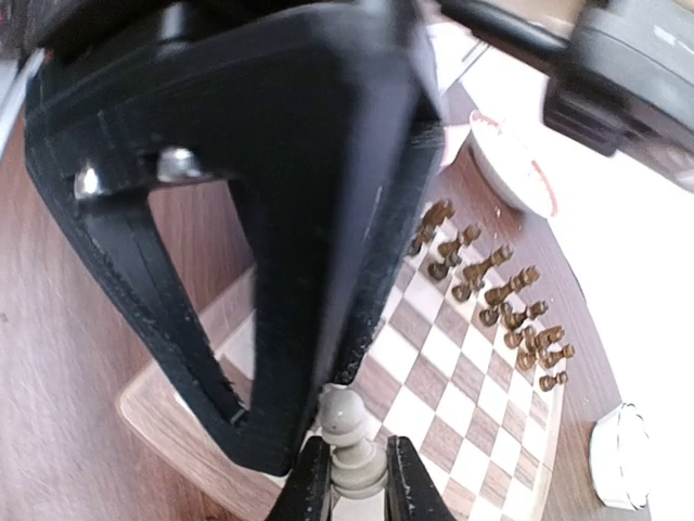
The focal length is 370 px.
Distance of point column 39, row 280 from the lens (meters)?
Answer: That's 0.148 meters.
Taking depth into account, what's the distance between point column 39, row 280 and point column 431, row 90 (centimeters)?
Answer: About 20.5 centimeters, straight-line.
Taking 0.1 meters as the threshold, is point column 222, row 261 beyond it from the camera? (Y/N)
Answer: Y
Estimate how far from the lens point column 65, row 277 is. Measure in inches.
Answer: 6.2 inches from the camera.
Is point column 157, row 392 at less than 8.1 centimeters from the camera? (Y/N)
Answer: N
